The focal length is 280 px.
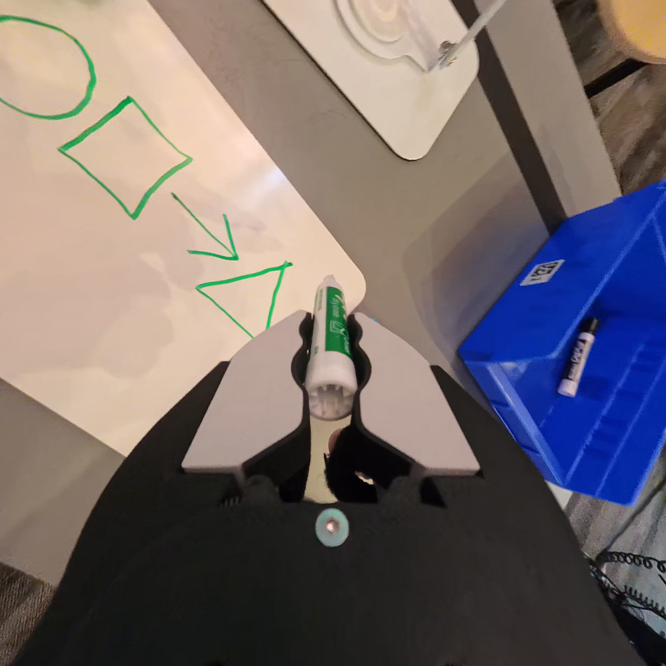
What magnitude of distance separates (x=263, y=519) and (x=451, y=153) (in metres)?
0.36

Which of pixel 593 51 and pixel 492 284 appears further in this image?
pixel 593 51

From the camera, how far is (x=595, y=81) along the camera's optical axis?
1.33 meters

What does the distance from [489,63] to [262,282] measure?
36.3 centimetres

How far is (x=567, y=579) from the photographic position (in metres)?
0.05

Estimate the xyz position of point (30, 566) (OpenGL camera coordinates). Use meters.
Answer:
(-0.188, -0.146, -0.174)

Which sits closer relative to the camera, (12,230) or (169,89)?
(12,230)

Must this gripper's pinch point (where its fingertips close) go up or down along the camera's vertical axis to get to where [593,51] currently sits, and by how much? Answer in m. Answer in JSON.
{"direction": "up", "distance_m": 1.690}

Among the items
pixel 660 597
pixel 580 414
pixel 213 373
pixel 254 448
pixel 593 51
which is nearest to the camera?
pixel 254 448

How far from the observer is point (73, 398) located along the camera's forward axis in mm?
179

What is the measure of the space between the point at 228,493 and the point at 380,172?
285 millimetres

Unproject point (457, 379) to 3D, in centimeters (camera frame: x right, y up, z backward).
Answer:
(14.0, -5.2, -31.6)

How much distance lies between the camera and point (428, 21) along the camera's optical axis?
0.892 ft

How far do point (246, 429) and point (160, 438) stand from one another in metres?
0.02

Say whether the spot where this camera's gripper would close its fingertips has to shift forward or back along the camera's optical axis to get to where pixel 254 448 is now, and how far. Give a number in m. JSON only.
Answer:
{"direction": "back", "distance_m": 0.077}

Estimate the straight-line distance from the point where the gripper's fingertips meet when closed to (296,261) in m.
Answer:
0.11

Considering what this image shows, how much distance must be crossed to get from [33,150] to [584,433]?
22.20 inches

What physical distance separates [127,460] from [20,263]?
18.6 centimetres

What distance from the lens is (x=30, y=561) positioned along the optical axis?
174mm

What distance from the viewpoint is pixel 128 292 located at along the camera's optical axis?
18.9 cm

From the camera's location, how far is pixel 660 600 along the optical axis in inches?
86.02

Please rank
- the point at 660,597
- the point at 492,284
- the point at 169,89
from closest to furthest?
the point at 169,89 < the point at 492,284 < the point at 660,597

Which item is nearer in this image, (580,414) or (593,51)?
(580,414)

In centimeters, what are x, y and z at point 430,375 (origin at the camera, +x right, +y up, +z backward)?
(3.2, -1.4, -9.0)

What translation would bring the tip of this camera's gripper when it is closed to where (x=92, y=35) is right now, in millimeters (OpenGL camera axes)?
(-150, 178, -31)

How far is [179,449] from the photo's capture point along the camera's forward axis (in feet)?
0.22

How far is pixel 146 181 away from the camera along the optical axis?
19.0 cm
